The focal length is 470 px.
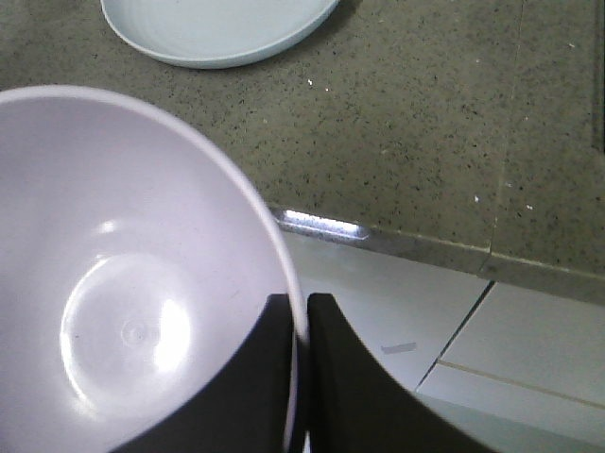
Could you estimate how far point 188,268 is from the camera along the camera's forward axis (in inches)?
6.10

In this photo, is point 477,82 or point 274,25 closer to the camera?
point 477,82

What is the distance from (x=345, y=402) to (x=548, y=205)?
0.259 metres

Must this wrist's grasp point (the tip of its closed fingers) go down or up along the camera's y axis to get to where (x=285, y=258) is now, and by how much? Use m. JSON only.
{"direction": "up", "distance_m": 0.019}

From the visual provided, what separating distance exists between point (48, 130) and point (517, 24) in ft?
1.152

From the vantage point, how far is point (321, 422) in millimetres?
80

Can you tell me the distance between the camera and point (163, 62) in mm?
391

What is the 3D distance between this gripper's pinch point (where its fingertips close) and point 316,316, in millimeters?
20

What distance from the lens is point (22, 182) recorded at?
0.472ft

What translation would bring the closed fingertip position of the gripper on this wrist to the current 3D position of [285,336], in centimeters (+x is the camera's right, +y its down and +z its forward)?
(-0.4, -0.5, -2.8)

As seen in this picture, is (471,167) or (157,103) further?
(157,103)

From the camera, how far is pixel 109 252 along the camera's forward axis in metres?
0.161

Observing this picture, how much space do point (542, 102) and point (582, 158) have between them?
0.049 meters

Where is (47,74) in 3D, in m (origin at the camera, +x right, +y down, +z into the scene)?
(-0.220, -0.119, 0.404)

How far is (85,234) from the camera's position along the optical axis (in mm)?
158

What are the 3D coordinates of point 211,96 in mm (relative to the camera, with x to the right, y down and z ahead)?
(-72, -90, 365)

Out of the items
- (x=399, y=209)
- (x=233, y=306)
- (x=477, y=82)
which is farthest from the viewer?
(x=477, y=82)

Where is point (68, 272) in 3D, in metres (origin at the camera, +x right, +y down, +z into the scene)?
(-0.080, 0.020, 0.159)

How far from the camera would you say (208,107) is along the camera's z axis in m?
0.359

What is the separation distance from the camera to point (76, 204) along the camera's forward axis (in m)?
0.153

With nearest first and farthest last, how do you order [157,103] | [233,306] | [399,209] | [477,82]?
[233,306] < [399,209] < [477,82] < [157,103]

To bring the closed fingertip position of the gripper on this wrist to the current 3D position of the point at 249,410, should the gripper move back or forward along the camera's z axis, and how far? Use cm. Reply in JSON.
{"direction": "back", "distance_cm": 5.3}

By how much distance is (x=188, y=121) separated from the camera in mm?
355

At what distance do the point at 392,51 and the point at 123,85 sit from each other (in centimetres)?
21.8

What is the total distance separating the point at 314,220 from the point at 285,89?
112mm

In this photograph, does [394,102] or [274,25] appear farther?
[274,25]
